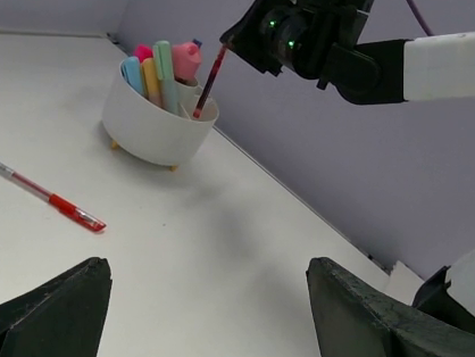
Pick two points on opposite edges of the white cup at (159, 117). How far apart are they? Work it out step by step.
Real size ≈ 14.2 cm
Opposite edges: (106, 100), (207, 134)
Size in the image = sqrt((207 - 106)^2 + (134 - 100)^2) = 107 px
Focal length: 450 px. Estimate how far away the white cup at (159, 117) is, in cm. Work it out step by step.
Depth = focal length * real size / size in the image = 450 * 14.2 / 107 = 59.7 cm
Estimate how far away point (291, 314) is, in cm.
54.0
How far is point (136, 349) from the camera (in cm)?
39.3
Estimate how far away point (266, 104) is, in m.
0.83
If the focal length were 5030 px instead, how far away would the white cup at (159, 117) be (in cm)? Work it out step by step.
Depth = focal length * real size / size in the image = 5030 * 14.2 / 107 = 667.5 cm
